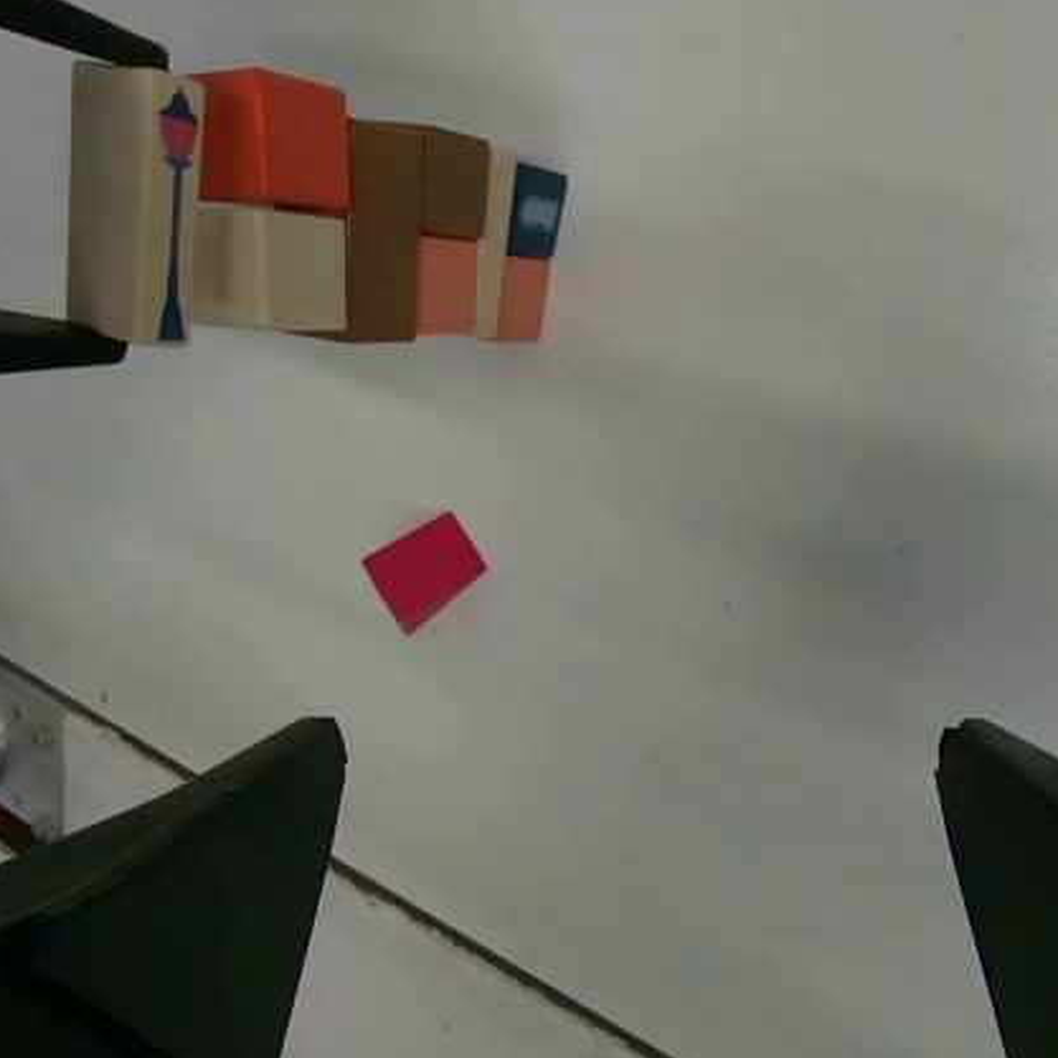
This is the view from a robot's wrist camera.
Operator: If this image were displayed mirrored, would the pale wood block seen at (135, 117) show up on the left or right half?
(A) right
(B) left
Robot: (A)
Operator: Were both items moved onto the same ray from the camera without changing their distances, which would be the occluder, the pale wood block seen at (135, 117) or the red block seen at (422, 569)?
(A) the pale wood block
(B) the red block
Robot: (A)
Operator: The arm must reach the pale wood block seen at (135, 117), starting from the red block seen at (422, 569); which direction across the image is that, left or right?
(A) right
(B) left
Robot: (B)
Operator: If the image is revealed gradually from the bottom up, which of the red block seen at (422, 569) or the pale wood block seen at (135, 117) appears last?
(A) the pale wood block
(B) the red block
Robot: (A)
